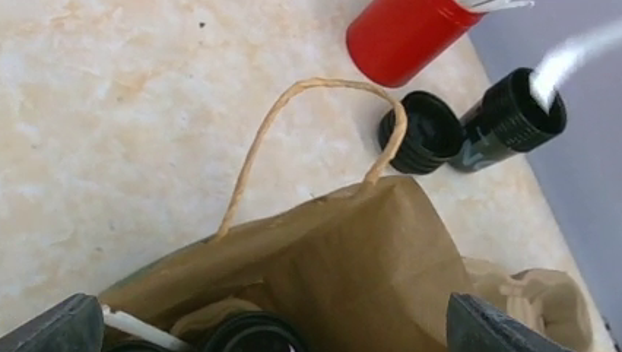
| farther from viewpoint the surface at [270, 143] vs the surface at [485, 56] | The surface at [485, 56]. |
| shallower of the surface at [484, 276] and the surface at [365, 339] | The surface at [365, 339]. |
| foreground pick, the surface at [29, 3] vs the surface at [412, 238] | The surface at [412, 238]. |
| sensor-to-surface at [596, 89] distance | 0.897 meters. |
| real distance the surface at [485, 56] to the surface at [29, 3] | 0.697 meters. |
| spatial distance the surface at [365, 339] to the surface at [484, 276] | 0.271 meters. |
